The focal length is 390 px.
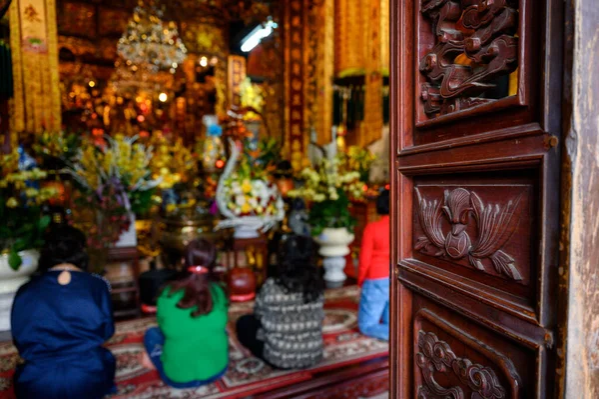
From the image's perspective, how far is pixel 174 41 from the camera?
606cm

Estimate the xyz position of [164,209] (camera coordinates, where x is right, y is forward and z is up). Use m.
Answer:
(-1.43, 4.16, -0.11)

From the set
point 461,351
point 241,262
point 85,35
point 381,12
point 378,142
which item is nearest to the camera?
point 461,351

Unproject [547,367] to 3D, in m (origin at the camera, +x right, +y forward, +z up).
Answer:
(0.31, 0.49, -0.21)

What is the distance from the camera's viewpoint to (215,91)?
865 centimetres

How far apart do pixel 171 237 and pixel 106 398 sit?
5.72 feet

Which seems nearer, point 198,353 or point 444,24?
point 444,24

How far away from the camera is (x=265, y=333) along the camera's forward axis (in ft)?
7.64

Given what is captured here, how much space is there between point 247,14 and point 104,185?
467 cm

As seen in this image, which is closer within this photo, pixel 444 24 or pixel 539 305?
pixel 539 305

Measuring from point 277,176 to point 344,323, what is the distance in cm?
320

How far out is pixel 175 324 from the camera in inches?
79.2

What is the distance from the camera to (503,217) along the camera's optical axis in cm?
57

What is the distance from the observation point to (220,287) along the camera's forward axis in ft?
7.18

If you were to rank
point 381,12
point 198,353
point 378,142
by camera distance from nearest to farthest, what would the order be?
1. point 198,353
2. point 381,12
3. point 378,142

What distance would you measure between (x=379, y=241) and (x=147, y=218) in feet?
11.5

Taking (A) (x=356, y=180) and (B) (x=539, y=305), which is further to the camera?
(A) (x=356, y=180)

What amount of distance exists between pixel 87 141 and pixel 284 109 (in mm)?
3243

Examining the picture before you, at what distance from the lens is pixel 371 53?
5.25m

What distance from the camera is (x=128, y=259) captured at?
324cm

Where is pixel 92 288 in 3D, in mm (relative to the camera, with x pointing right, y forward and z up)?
(-991, 1883, -425)

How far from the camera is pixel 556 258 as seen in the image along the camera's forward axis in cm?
47

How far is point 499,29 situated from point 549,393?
0.49 meters
